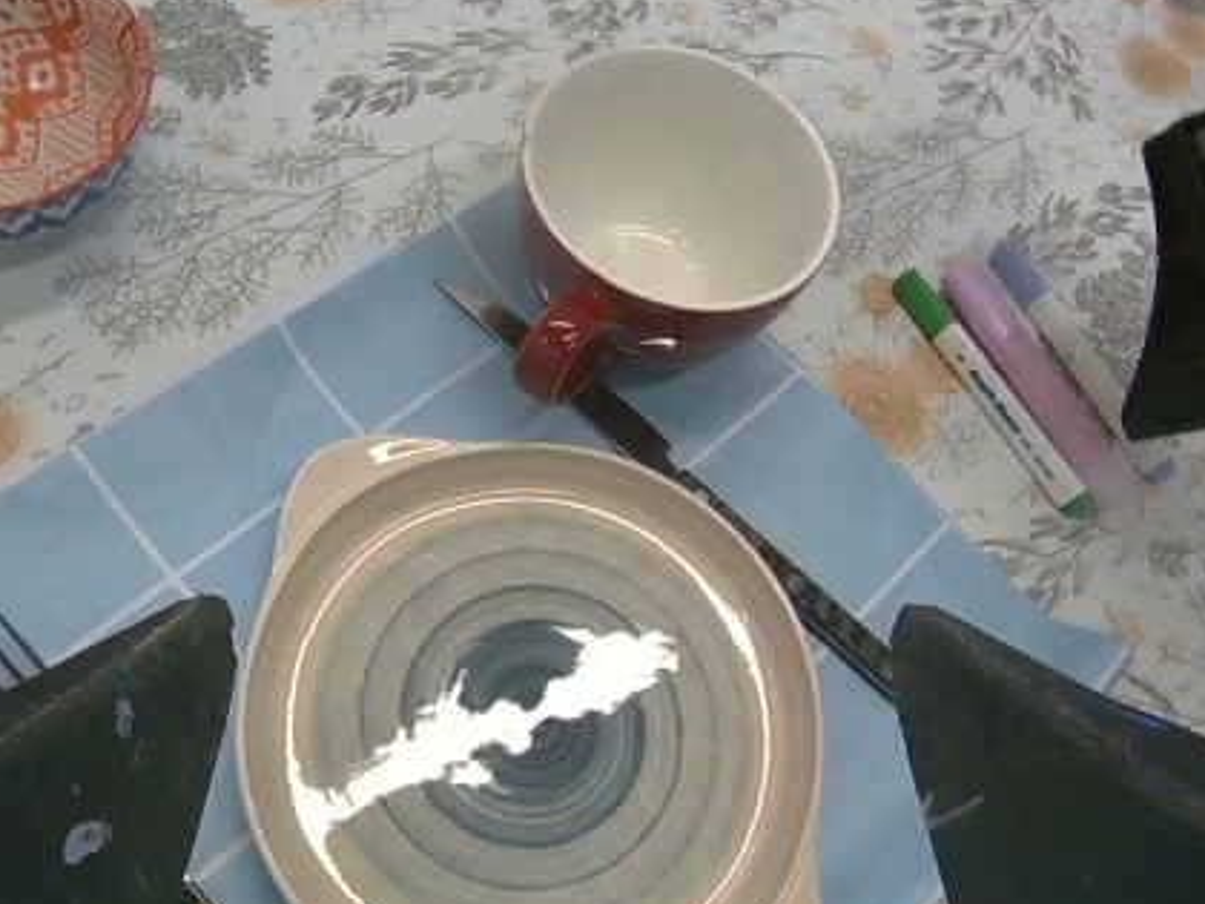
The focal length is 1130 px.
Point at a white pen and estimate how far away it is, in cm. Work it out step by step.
Position in the image: (1011, 262)
Endpoints: (999, 244), (1165, 481)
Apparent span = sqrt((1165 - 999)**2 + (481 - 244)**2) = 289 px
True span ~ 12.4 cm
Depth = focal length * true span / apparent span = 1130 * 12.4 / 289 = 48.5 cm
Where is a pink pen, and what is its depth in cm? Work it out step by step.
Position in the image: (999, 325)
Endpoints: (953, 265), (1132, 504)
Apparent span = sqrt((1132 - 953)**2 + (504 - 265)**2) = 299 px
True span ~ 12.2 cm
Depth = focal length * true span / apparent span = 1130 * 12.2 / 299 = 46.1 cm
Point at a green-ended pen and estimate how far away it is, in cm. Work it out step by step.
Position in the image: (928, 311)
Endpoints: (901, 274), (1083, 515)
Apparent span = sqrt((1083 - 901)**2 + (515 - 274)**2) = 302 px
True span ~ 12.2 cm
Depth = focal length * true span / apparent span = 1130 * 12.2 / 302 = 45.6 cm
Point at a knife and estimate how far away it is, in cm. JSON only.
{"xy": [615, 420], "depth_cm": 42.1}
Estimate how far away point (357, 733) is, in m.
0.352
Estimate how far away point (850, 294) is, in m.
0.474
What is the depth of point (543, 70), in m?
0.493
